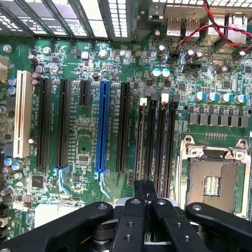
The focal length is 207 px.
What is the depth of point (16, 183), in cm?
21.8
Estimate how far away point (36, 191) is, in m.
0.218
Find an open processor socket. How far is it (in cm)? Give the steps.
Pixel: (214, 181)
Endpoints: (176, 173), (249, 178)
Span in pixels = √((249 - 176)² + (178 - 173)²) = 73 px
Real span ≈ 7.7 cm
Distance from the camera = focal length × real span / span in pixels = 207 × 7.7 / 73 = 21.8 cm
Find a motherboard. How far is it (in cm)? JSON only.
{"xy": [92, 136], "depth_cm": 21.6}
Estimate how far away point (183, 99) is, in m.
0.213
